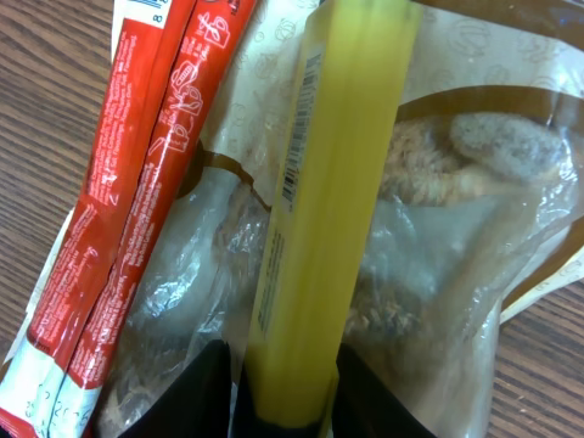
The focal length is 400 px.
Measured against the claw, the yellow marker lies right.
Looking through the wrist camera, the vertical separation between the gripper's forward line and the yellow marker is 72 mm up.
The distance from the camera to the yellow marker is 60 mm.
